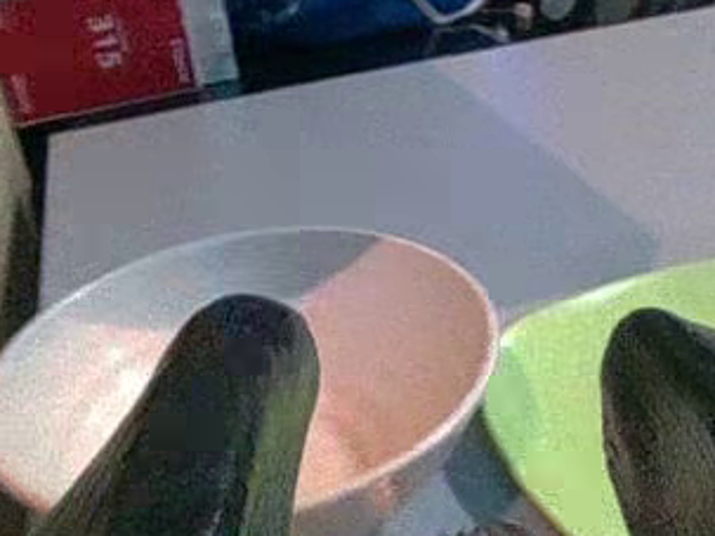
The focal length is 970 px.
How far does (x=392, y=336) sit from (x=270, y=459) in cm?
27.1

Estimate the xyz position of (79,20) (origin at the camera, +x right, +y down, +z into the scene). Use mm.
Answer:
(-213, -190, 761)

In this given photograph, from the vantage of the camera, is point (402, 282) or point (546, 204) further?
point (546, 204)

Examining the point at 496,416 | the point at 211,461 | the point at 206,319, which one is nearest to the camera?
the point at 211,461

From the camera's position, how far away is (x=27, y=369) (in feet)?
1.039

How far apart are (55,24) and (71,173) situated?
162 mm

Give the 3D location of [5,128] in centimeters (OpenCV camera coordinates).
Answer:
(-26.1, -10.4, 73.9)

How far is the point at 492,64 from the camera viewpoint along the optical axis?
2.441 feet

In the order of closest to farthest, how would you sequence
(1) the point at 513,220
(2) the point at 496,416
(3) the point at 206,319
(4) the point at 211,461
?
1. (4) the point at 211,461
2. (3) the point at 206,319
3. (2) the point at 496,416
4. (1) the point at 513,220

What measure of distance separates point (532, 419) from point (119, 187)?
37.0 centimetres

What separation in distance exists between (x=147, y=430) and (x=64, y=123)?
2.487ft

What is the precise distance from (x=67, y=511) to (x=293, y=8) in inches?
32.20

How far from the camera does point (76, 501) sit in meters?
0.070

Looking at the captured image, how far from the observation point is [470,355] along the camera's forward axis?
1.032 ft

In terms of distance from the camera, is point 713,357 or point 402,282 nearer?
point 713,357

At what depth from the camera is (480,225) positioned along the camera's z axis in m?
0.519

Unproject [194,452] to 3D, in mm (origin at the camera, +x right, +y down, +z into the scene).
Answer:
(-11, 13, 69)

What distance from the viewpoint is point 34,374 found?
318mm

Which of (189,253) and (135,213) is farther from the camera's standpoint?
(135,213)

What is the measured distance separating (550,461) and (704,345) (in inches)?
9.83

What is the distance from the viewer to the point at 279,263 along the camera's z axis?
1.212 ft

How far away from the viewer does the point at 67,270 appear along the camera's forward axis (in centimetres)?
53.7

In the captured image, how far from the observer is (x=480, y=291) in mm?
328
